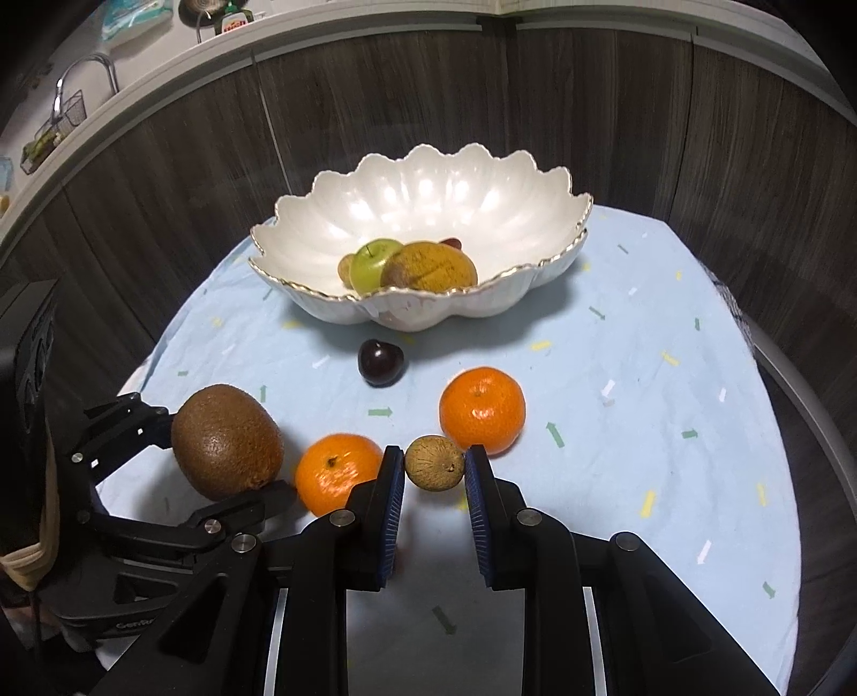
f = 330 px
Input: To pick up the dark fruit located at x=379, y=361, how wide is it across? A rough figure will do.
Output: 28 mm.
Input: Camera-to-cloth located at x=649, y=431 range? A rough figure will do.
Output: 161 mm.
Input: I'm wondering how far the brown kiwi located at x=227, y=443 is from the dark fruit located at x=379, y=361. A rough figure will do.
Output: 102 mm.
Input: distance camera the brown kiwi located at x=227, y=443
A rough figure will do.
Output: 117 mm.
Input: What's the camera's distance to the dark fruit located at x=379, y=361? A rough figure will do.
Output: 196 mm.
